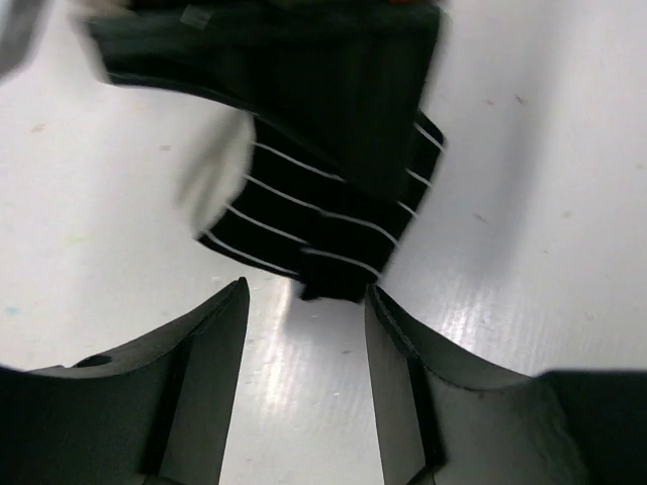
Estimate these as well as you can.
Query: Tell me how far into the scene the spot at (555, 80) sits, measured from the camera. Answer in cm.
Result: Close to 18.5 cm.
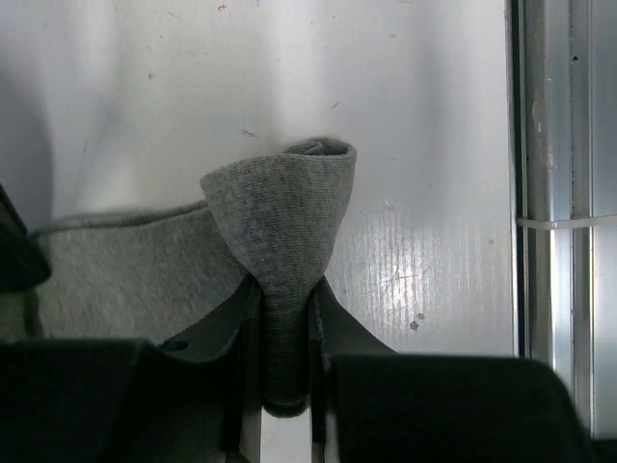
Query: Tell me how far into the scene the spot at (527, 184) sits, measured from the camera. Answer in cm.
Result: Close to 16.7 cm.
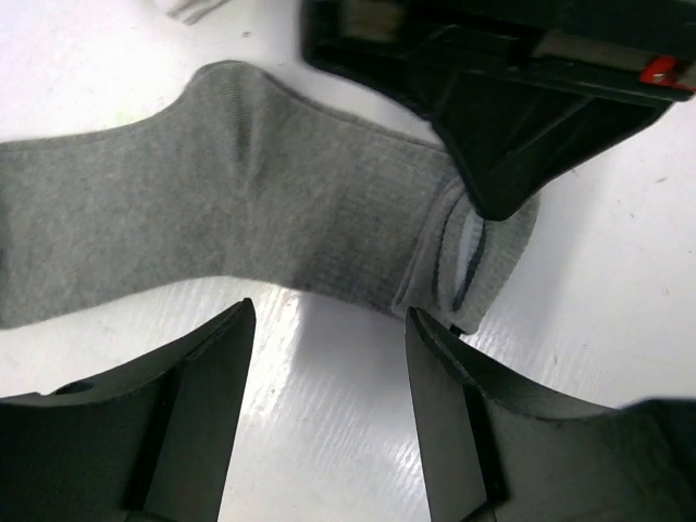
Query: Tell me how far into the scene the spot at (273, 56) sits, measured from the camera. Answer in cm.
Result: Close to 20.2 cm.
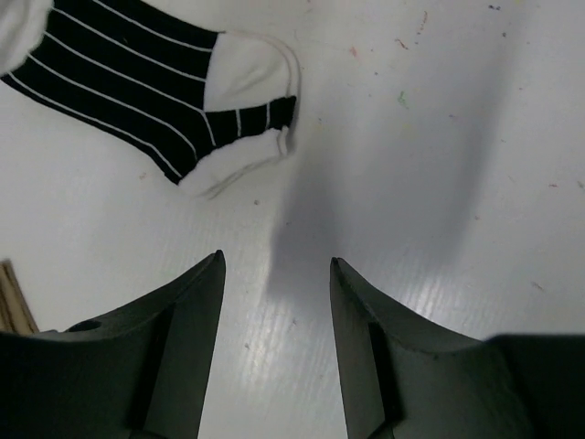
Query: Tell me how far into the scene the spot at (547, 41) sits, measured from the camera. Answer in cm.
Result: Close to 19.1 cm.
